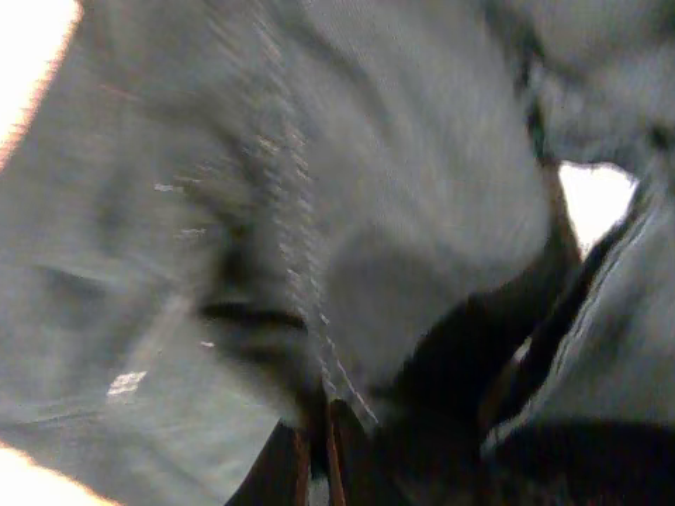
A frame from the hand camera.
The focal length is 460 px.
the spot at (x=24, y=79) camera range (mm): 124
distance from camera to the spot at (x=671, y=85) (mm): 108
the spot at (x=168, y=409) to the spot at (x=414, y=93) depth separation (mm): 65
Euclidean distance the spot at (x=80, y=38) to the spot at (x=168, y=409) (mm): 139
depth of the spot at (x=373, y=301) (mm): 148
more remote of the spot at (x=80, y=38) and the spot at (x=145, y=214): spot at (x=145, y=214)
